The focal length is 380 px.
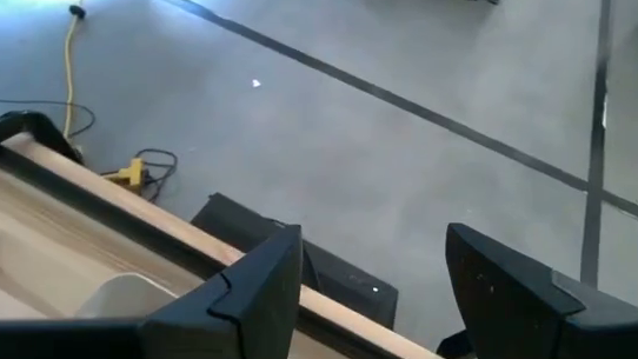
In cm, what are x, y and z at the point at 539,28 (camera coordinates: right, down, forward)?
(147.9, -101.1, 243.5)

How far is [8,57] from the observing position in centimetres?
172.2

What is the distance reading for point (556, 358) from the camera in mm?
58

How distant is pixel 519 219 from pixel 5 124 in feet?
5.411

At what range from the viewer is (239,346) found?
0.061 m

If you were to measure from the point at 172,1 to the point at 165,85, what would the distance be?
65.3cm

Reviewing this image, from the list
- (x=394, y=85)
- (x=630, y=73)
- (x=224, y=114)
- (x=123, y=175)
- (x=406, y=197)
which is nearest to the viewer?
(x=123, y=175)

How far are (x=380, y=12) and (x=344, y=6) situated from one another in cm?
22.5

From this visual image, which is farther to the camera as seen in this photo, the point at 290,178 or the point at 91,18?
the point at 91,18

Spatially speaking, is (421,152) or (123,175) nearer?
(123,175)

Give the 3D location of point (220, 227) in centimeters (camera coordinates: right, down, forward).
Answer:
(-20.9, 10.3, 83.1)

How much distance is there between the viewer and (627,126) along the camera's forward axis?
199.8cm

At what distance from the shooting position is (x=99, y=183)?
45.2 cm

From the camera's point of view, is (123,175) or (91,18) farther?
(91,18)

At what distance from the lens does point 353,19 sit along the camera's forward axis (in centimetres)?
220.6

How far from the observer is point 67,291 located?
0.388 m

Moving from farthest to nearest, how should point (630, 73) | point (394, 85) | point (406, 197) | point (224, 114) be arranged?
point (630, 73)
point (394, 85)
point (224, 114)
point (406, 197)

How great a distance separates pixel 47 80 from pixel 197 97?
0.619m

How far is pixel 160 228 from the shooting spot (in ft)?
1.404

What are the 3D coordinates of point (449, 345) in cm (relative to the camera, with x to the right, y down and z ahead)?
(14.8, 18.8, 42.4)

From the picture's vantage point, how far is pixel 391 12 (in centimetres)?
229.4

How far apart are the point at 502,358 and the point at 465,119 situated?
193.9 centimetres

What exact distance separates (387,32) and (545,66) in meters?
0.985
